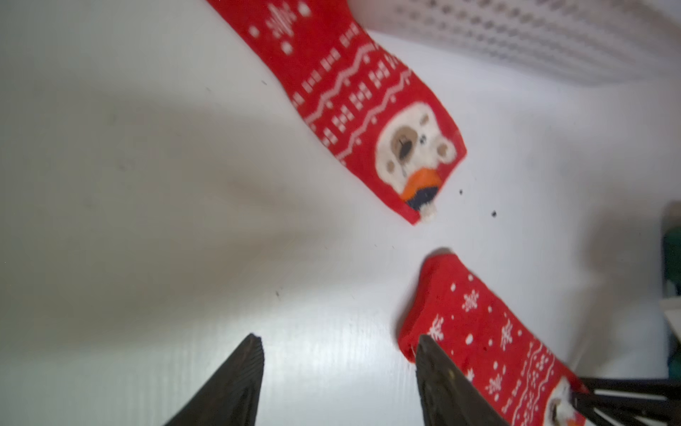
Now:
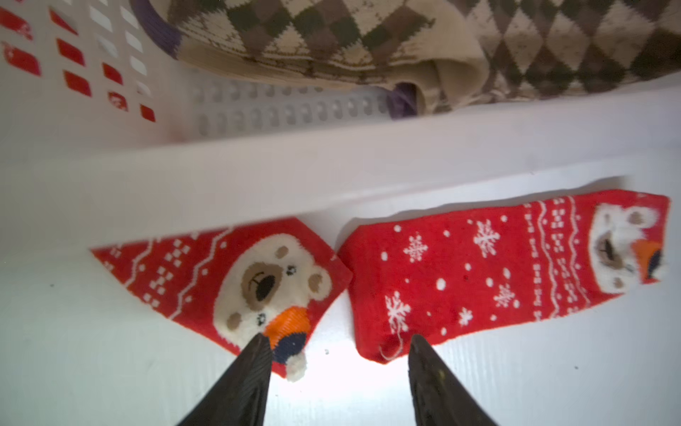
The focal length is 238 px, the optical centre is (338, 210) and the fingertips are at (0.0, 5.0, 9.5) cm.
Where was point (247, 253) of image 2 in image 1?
[404, 113]
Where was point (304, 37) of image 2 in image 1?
out of view
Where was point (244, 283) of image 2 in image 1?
[393, 140]
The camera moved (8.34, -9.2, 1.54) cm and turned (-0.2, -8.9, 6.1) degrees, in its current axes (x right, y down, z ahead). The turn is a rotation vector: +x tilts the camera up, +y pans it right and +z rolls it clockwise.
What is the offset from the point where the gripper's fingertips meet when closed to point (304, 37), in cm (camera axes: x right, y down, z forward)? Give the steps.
In image 1: out of view, so can't triangulate
Depth ≈ 11.2 cm
Right of the camera ≈ -1.6 cm
Down from the camera ≈ -7.6 cm
From the fingertips = (right, down, depth) - fingertips = (-1.6, -7.6, 11.2) - (0.0, 5.0, 9.5) = (-1.6, -12.6, 1.7) cm
Between the fingers? no
